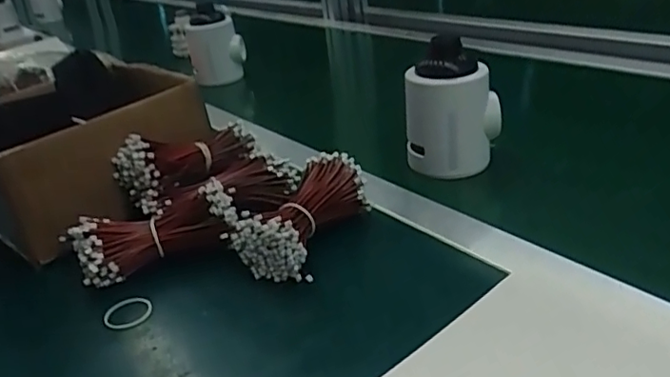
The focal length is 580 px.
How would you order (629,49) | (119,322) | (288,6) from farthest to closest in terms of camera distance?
(288,6)
(629,49)
(119,322)

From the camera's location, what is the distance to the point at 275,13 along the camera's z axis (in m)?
1.346

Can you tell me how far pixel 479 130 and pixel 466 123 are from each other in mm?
19

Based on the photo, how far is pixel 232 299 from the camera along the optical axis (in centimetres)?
42.2

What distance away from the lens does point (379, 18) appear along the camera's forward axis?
129.5 cm

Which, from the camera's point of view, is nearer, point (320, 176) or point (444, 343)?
point (444, 343)

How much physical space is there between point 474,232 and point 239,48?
2.053ft

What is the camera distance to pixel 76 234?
1.435ft

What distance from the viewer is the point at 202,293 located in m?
0.432

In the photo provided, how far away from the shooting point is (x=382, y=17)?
129.7cm

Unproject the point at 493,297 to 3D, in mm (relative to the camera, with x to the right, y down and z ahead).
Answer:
(104, 72, 381)

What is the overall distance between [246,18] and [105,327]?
1.091m

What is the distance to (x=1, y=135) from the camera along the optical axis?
510 mm

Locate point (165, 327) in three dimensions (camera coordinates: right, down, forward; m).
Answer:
(-0.120, 0.098, 0.408)

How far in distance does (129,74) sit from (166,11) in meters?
1.463

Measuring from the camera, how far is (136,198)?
0.500 metres

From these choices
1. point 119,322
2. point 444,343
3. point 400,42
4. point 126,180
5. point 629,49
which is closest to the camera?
point 444,343

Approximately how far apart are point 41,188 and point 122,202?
0.221ft

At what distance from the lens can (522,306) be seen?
1.223 ft

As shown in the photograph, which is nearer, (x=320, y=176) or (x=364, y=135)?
(x=320, y=176)

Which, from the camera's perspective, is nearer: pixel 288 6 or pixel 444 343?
pixel 444 343

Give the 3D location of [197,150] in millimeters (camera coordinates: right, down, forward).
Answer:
(-125, -34, 526)

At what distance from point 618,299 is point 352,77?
1.133 meters
